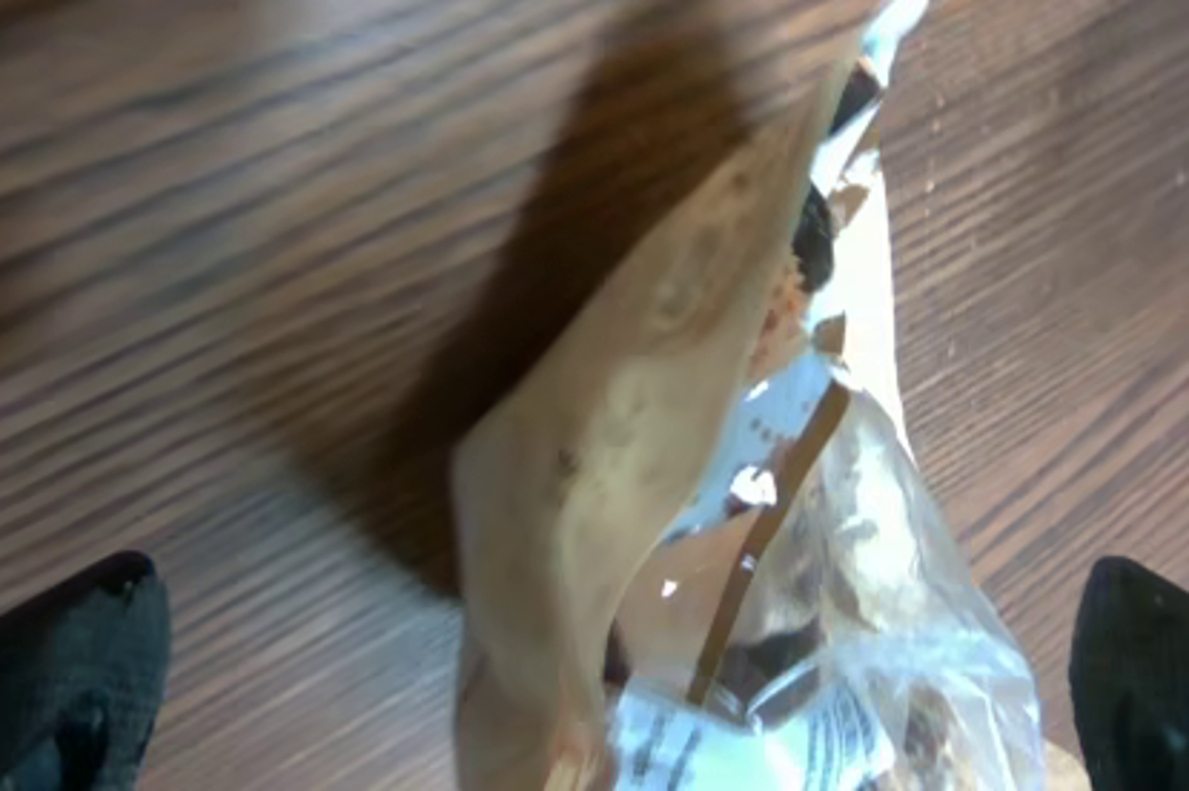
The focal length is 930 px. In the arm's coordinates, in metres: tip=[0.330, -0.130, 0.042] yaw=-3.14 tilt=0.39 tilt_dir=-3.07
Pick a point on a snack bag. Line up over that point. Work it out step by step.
Snack bag: at (734, 634)
Where the gripper would land: (560, 532)
Error right in the picture ~ 0.016 m
Error up in the picture ~ -0.009 m
Picture right, in the arm's axes = (cos(yaw), sin(yaw)) = (cos(-3.14), sin(-3.14)) = (-1.000, -0.002)
Picture up, in the arm's axes = (-sin(yaw), cos(yaw)) = (0.002, -1.000)
Move = error right * picture right + error up * picture up = 0.016 * (-1.000, -0.002) + (-0.009) * (0.002, -1.000) = (-0.016, 0.009) m
Target = tip + move = (0.330, -0.130) + (-0.016, 0.009) = (0.314, -0.121) m
Length of the move = sqrt((-0.016)**2 + 0.009**2) = 0.018 m
Lined up before moving (within 0.02 m)? 0.018 < 0.02, so yes
